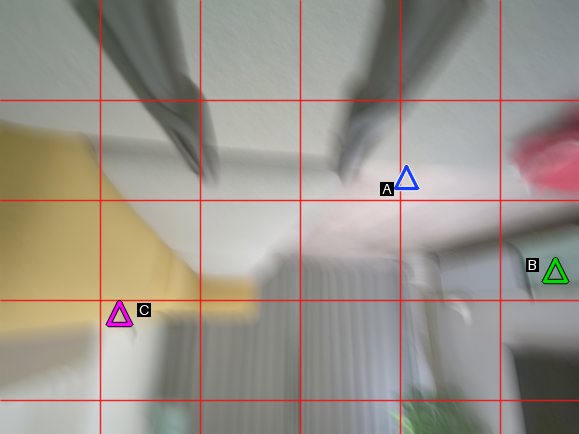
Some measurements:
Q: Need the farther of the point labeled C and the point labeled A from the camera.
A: Looks like the point labeled A.
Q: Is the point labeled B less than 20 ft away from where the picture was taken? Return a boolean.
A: true
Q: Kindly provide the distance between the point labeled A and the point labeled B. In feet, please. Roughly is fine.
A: Roughly 4 ft.
